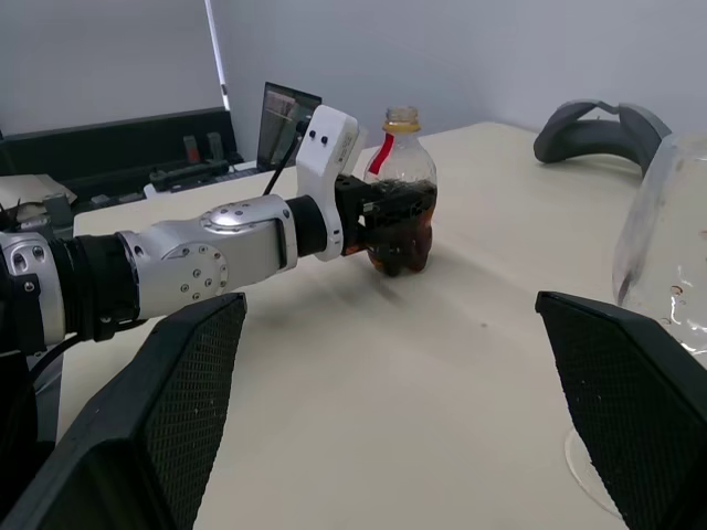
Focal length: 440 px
What margin of depth does the drink at pixel 401,241 have over point 675,515 (centimetres)? 32.4 cm
Camera-to-point 201,399 range (centimetres)? 7.3 cm
Measure point 317,172 to the drink at pixel 401,241, straight line. I need it in centimetres. 10.6 cm
